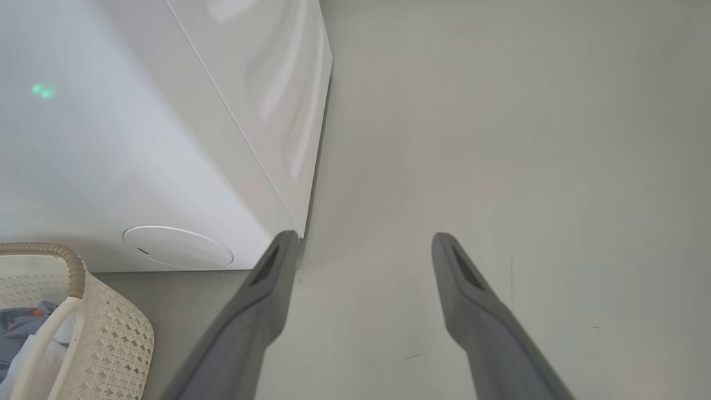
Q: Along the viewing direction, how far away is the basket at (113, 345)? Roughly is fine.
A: Somewhere near 12 in.
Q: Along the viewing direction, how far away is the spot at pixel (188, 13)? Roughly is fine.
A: Somewhere near 8 in.
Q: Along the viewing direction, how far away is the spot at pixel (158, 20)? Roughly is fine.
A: Somewhere near 7 in.
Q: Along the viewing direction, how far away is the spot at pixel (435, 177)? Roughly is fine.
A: Somewhere near 17 in.
